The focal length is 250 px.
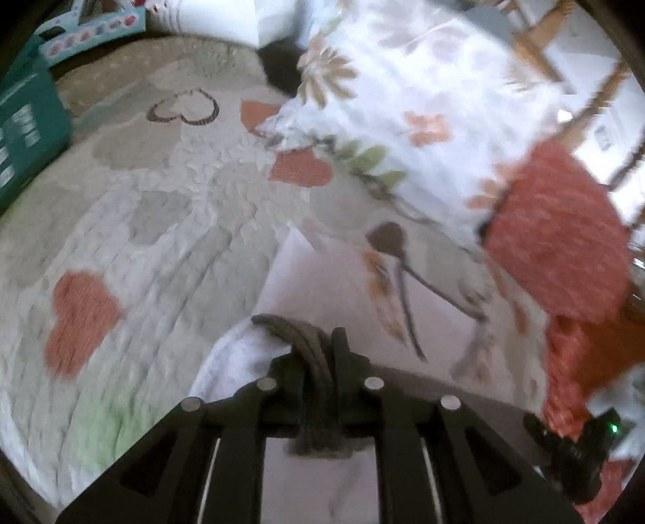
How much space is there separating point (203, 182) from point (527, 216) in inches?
23.74

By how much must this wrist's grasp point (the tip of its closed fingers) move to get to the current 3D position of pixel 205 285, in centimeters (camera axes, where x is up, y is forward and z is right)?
(2.2, 6.8, -9.8)

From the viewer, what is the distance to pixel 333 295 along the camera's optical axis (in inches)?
9.61

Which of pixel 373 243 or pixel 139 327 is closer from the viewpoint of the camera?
pixel 139 327

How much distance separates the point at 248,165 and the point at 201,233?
4.46 inches

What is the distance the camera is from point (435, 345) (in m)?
0.267

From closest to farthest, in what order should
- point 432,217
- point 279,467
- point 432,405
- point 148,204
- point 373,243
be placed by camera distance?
point 432,405
point 279,467
point 148,204
point 373,243
point 432,217

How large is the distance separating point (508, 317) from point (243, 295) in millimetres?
478

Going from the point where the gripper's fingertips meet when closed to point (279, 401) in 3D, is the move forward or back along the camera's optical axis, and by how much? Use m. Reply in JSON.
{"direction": "back", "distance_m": 0.057}

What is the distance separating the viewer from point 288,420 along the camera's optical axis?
0.065 m

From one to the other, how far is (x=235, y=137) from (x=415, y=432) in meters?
0.348

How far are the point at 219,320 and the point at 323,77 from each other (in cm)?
34.9

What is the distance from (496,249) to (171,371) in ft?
2.125

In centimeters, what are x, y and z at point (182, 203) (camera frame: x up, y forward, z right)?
(6.7, 21.5, -13.8)

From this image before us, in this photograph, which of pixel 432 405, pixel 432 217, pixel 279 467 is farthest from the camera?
pixel 432 217

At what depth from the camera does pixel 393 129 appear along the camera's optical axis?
0.983ft

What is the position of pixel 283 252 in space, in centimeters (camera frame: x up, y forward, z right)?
(1.8, 24.6, -3.6)

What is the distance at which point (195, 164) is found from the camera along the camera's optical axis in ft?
0.788

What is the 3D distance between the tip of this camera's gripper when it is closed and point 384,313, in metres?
0.151

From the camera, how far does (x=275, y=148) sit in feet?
1.005

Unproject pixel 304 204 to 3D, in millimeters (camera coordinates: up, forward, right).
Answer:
(77, 286, -17)

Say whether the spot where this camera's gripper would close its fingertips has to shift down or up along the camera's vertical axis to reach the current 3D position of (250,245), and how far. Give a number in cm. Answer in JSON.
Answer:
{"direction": "up", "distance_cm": 5.9}

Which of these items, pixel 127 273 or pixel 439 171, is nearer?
pixel 127 273

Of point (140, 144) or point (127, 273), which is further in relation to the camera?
point (140, 144)

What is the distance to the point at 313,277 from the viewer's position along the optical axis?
24.5 centimetres

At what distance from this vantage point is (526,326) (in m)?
0.407

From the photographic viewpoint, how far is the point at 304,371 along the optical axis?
90 mm
